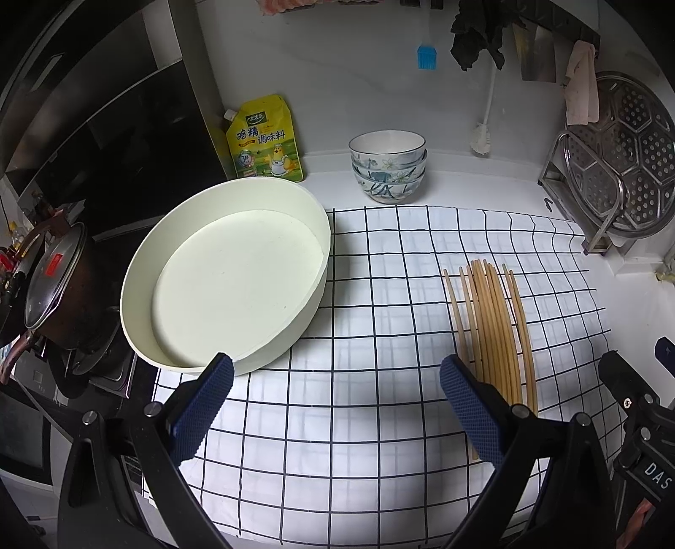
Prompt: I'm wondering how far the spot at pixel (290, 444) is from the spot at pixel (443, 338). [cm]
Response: about 20.1 cm

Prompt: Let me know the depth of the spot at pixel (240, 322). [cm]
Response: about 28.1 cm

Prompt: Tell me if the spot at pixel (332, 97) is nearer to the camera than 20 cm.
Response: no

